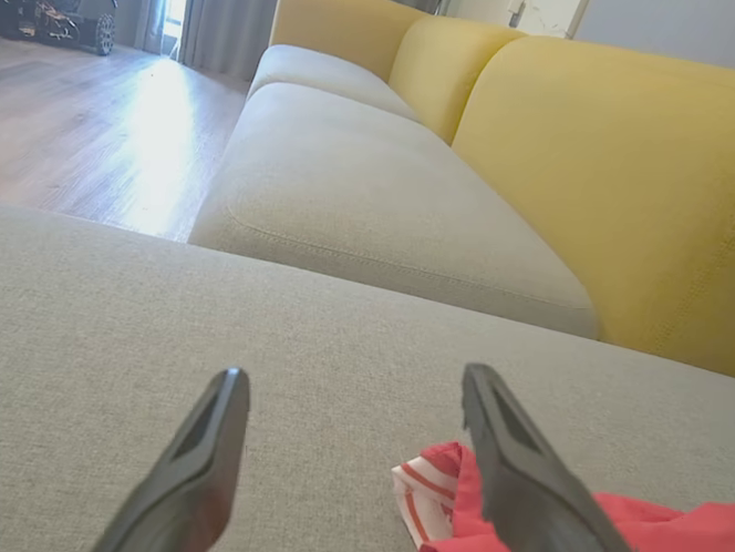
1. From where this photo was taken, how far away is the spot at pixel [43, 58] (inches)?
roughly 98.6 inches
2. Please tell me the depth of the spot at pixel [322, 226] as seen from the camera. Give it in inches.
roughly 26.4 inches
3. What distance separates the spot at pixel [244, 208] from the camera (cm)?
roughly 66.8 centimeters
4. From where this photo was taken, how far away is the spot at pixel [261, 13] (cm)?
roughly 348.1 centimeters
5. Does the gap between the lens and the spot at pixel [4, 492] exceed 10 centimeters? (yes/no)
yes
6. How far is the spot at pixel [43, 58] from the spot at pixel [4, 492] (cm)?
roughly 287.1 centimeters
